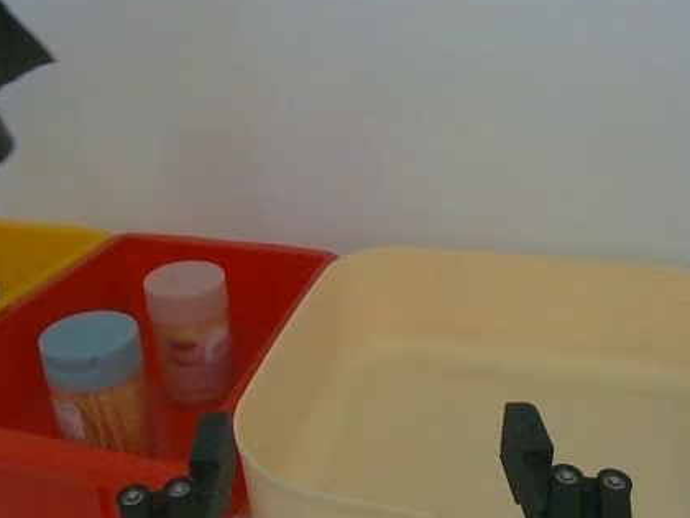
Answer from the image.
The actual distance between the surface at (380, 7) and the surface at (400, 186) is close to 127 mm.
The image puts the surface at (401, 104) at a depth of 471 mm.
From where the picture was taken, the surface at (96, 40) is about 506 mm away.
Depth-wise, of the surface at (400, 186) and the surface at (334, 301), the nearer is the surface at (334, 301).
